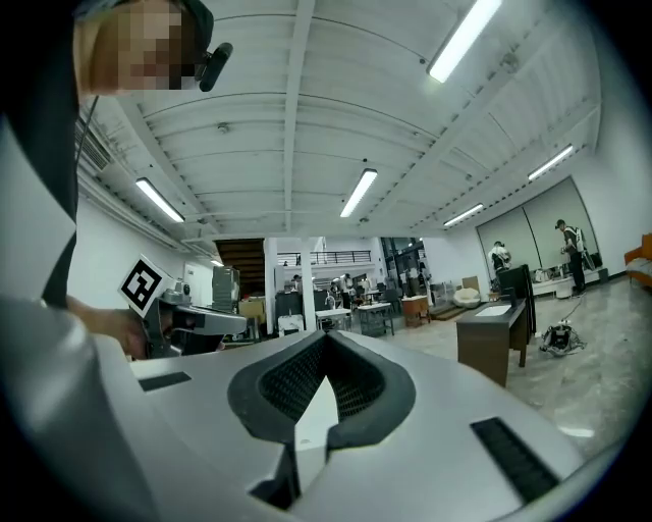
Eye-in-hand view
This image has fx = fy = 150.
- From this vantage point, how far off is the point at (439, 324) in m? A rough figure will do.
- The point at (439, 324) sits about 3.3 meters away.
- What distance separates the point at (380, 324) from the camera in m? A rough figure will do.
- It's roughly 3.7 meters from the lens.
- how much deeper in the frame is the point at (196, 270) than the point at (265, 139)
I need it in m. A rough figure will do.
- Depth difference is 2.9 meters.
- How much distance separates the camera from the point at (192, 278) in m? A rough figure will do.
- Depth: 4.1 meters.
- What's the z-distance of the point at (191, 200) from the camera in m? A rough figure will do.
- Close to 2.0 meters.
